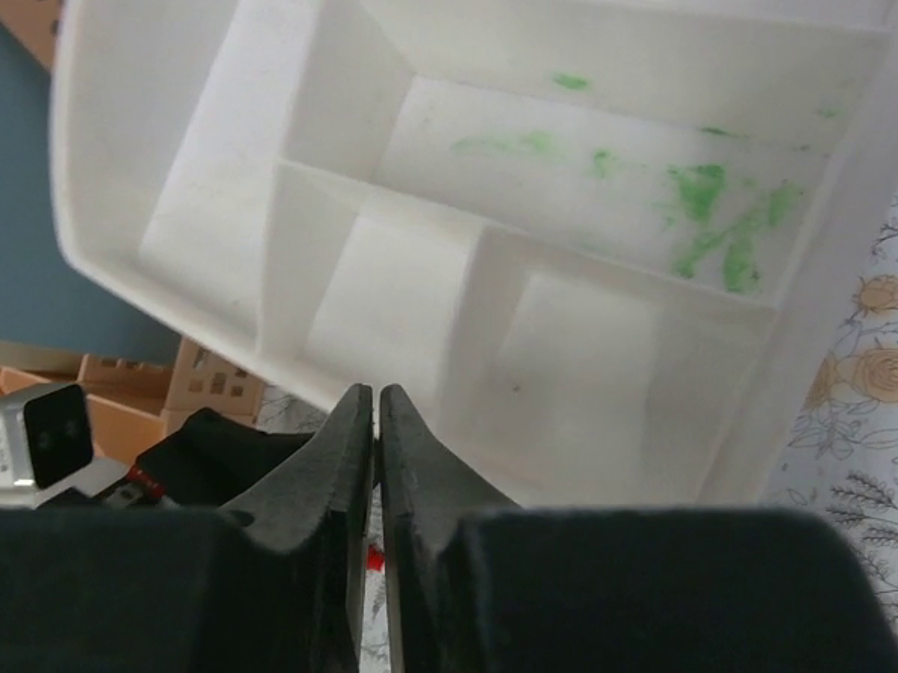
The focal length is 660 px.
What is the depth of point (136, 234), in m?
0.247
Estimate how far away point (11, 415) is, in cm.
27.9
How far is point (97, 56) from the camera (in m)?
0.218
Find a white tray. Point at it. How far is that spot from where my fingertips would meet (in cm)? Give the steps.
Where the fingertips would meet: at (375, 398), depth ≈ 14.9 cm
White tray: at (231, 177), depth ≈ 23.9 cm
Forward = object depth - fingertip depth = 23.9 - 14.9 = 9.0 cm
Right of the fingertips ≈ -5.3 cm
Down from the fingertips ≈ -7.0 cm
Straight-line distance = √(forward² + right² + down²) = √(9.0² + (-5.3)² + (-7.0)²) = 12.6 cm
